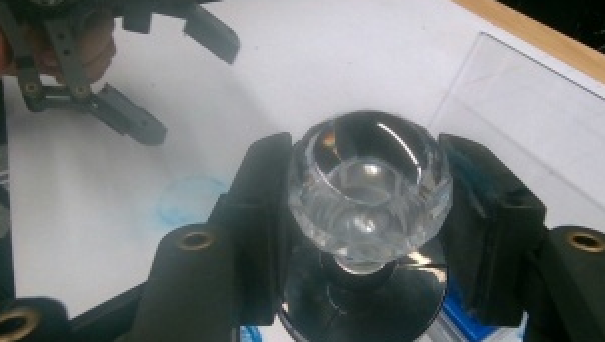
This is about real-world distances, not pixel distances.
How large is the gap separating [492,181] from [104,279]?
0.231 meters

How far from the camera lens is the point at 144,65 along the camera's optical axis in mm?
413

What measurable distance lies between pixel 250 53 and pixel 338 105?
0.390ft

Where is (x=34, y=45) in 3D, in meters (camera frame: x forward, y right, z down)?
(0.264, -0.159, -0.075)

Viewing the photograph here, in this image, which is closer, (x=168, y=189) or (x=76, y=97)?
(x=76, y=97)

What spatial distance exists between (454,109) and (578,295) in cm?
25.3

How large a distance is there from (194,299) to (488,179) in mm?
58

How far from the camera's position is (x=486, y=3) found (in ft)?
1.876

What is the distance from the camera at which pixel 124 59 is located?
420mm

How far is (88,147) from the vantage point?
330mm

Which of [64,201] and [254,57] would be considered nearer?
[64,201]

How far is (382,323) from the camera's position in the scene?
102 mm

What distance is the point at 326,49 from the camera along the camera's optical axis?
0.439 metres

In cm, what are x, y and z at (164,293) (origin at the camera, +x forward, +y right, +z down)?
(6.3, -1.9, 1.7)

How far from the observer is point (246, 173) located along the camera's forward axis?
90mm

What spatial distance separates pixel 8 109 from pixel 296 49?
25.5 centimetres

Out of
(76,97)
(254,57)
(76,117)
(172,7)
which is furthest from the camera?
(254,57)

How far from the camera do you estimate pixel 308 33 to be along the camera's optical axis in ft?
1.516

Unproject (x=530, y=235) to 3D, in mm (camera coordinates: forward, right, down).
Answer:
(75, 41, 11)

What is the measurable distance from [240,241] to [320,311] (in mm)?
38

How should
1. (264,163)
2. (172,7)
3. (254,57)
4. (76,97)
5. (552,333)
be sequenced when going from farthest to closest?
(254,57) → (172,7) → (76,97) → (264,163) → (552,333)

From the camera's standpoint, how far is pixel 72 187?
300mm

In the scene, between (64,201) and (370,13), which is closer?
(64,201)
